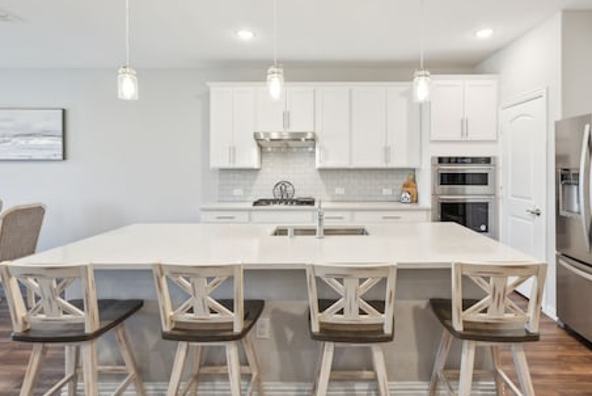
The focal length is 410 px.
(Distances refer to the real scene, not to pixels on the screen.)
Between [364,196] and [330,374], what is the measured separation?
10.7 feet

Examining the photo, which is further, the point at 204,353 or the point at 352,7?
the point at 352,7

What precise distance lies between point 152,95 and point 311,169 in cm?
226

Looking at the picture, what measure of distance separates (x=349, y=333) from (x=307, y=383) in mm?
758

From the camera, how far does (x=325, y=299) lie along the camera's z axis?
2.29 metres

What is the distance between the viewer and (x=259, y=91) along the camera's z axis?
4.72m

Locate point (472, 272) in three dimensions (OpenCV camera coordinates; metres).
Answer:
(0.76, 0.31, 1.72)

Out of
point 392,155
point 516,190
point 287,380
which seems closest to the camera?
point 287,380

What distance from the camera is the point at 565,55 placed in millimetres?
3144

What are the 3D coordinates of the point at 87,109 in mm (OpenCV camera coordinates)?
(-2673, -1154, 5399)

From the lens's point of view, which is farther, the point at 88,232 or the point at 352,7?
the point at 88,232

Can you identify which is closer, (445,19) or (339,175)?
(445,19)

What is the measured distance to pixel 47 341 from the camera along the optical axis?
1893 mm

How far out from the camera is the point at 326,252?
2.17 meters

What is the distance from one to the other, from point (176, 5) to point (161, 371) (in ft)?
8.70

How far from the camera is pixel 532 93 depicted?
3552mm

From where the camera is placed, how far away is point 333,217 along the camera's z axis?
4479 mm

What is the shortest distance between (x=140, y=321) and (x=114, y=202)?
11.2ft

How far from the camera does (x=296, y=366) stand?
2389 millimetres

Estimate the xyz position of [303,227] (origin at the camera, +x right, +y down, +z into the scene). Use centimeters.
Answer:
(6, 21, 305)

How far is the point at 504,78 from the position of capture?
13.6 feet

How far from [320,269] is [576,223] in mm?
2245

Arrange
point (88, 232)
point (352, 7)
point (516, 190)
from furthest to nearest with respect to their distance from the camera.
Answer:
point (88, 232) → point (516, 190) → point (352, 7)
